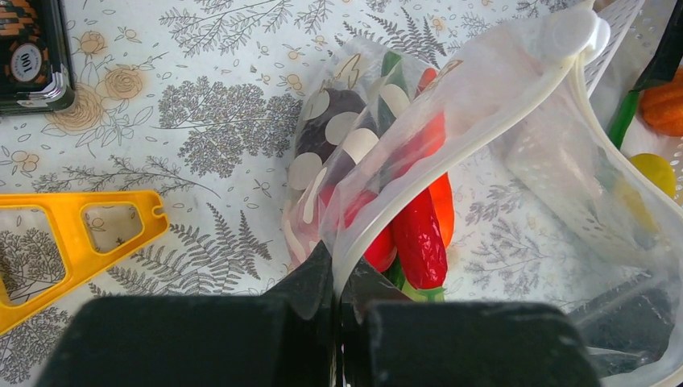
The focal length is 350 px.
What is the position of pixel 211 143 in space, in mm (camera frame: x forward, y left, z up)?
(298, 114, 46)

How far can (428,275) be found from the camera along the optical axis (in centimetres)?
19.4

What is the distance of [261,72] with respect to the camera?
31.8 cm

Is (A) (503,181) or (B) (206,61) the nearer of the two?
(B) (206,61)

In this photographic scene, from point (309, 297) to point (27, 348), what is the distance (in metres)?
0.285

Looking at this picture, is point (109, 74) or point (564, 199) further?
point (564, 199)

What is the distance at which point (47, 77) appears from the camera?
23.9cm

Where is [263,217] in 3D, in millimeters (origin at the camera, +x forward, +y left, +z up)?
(304, 70, -18)

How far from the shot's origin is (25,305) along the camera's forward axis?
225 millimetres

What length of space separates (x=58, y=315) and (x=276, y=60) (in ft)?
0.886

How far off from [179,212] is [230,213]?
0.134ft

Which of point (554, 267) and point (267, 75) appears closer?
point (267, 75)

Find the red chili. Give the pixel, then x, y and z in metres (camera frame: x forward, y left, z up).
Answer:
[420, 238], at (0.194, -0.043, -0.023)

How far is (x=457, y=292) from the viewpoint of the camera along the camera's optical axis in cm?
35.3

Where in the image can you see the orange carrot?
(441,202)

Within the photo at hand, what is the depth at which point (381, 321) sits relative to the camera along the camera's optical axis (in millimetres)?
34

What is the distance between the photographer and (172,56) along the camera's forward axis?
0.972ft

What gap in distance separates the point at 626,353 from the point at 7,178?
1.908ft

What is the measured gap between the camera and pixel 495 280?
368 millimetres
